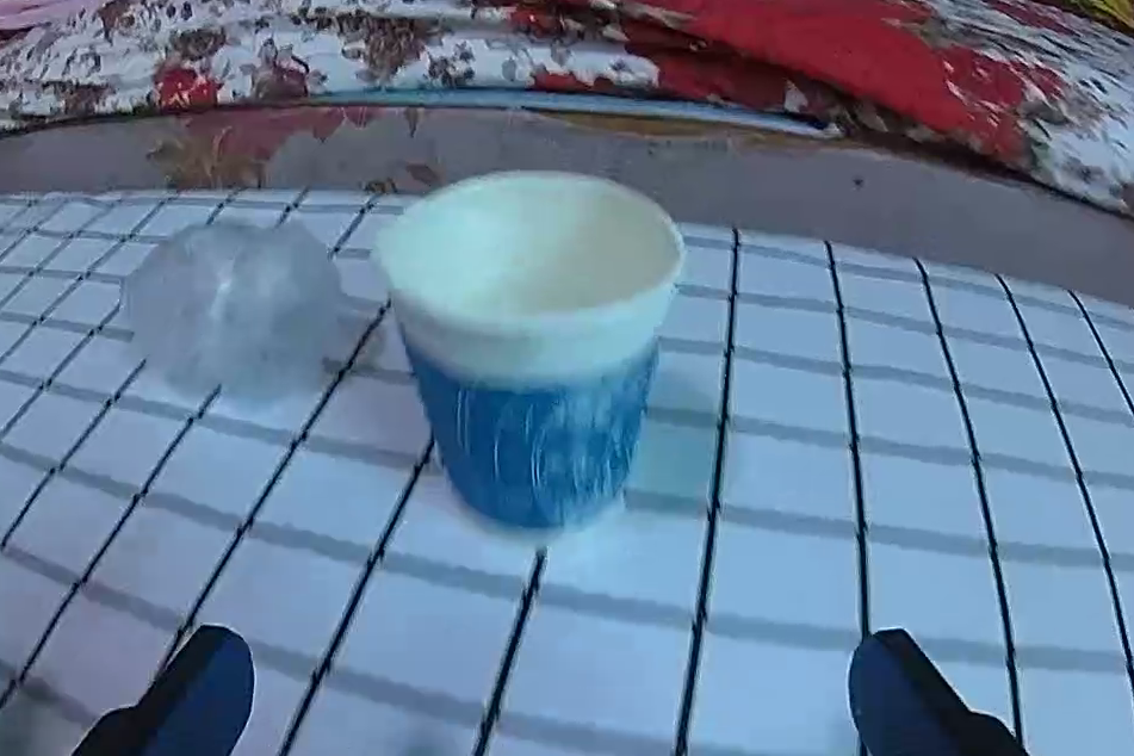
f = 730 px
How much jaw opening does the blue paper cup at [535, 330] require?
6.0 centimeters.

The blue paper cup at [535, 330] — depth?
14.3 centimeters.

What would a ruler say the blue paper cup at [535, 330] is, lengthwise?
9.2 centimeters.

